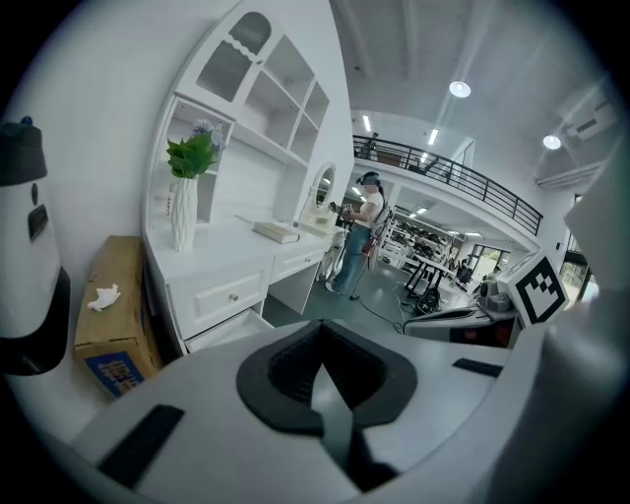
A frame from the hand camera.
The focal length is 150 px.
In this image, the depth of the spot at 195,142 is roughly 24.0cm.
By my estimate, the open drawer located at 220,331 is 53.5cm from the camera.
Seen from the camera, the spot at 278,197 lies at a depth of 125.7cm.
The real-world distance between the open drawer located at 220,331 and the spot at 351,277 is approximately 157.3cm.
The estimated distance from the spot at 398,125 to the spot at 277,137 is 468.2cm.
